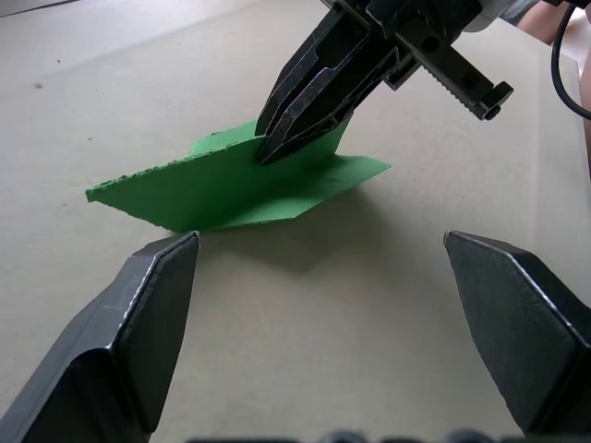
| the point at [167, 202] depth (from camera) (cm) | 14.3 |
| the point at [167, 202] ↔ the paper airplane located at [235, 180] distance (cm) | 3.5 |
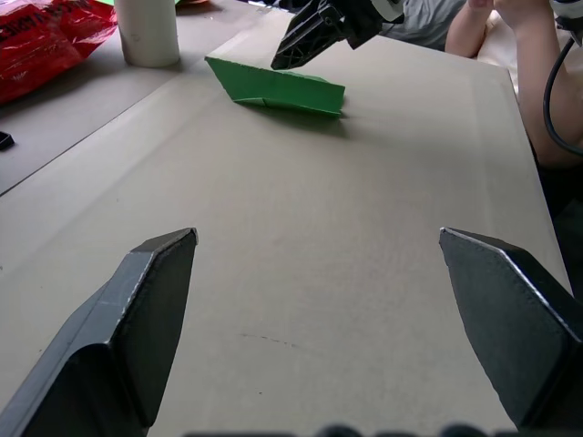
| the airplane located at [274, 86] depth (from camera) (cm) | 34.9 |
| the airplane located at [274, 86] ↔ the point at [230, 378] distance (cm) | 26.9 |
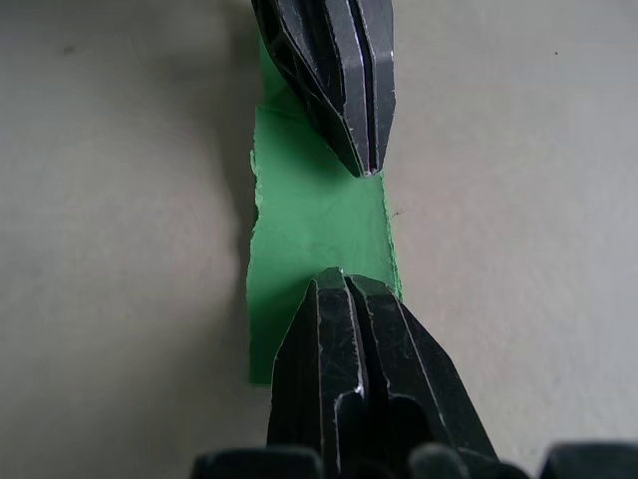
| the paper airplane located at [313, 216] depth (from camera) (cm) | 11.5 |
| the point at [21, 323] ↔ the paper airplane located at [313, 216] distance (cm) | 8.0 |
